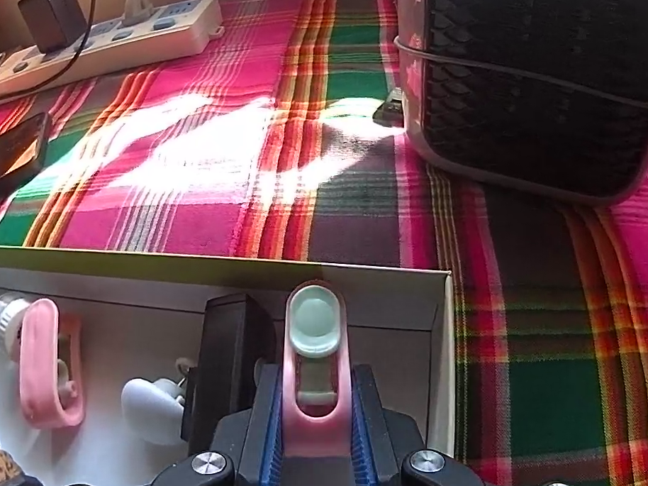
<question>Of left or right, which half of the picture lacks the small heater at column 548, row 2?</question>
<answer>left</answer>
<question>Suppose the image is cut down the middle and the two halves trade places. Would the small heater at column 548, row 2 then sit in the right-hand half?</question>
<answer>no</answer>
